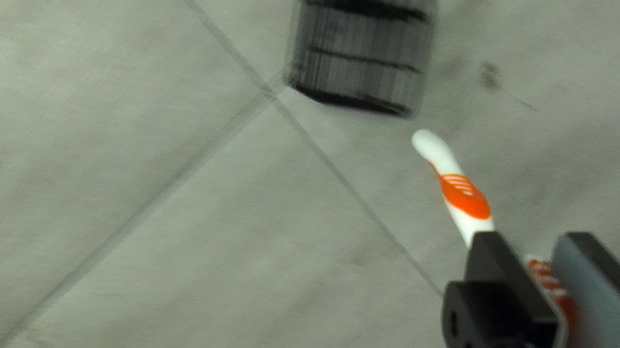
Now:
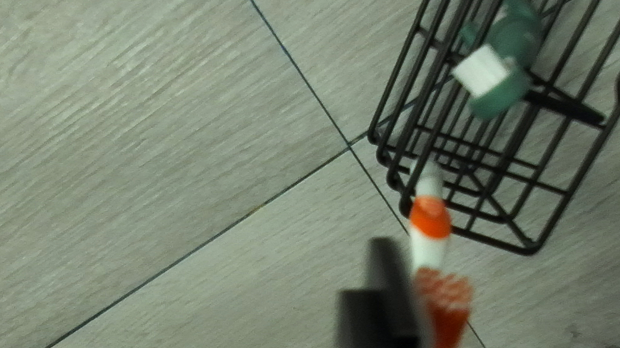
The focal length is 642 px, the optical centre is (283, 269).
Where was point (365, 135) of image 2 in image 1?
[280, 83]
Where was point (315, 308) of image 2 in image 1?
[265, 228]
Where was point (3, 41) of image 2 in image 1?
[13, 41]
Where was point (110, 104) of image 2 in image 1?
[93, 79]
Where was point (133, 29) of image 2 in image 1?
[105, 23]
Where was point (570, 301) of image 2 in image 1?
hidden
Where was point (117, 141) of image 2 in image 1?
[101, 107]
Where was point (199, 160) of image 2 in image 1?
[162, 115]
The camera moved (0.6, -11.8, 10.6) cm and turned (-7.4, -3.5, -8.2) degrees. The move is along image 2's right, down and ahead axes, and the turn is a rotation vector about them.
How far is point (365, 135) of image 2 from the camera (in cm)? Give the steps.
In image 1: (280, 83)
Lens distortion: small
With the camera's turn undone = (280, 83) rotated by (7.4, 3.5, 8.2) degrees = (354, -7)
Disparity in y = -7 - 135 = -142 px
Pixels from centre = -7 - 269 = -276 px
Depth = (focal length · move down - pixels from centre · move ahead) / disparity = (642 · (-11.8) - (-276) · 10.6) / (-142) = (-7575.6 - (-2925.6)) / (-142) = -4650 / (-142) = 32.7 cm
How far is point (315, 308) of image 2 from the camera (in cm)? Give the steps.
In image 1: (265, 228)
Lens distortion: small
With the camera's turn undone = (265, 228) rotated by (7.4, 3.5, 8.2) degrees = (316, 144)
Disparity in y = 144 - 308 = -164 px
Pixels from centre = 144 - 269 = -125 px
Depth = (focal length · move down - pixels from centre · move ahead) / disparity = (642 · (-11.8) - (-125) · 10.6) / (-164) = (-7575.6 - (-1325)) / (-164) = -6250.6 / (-164) = 38.1 cm
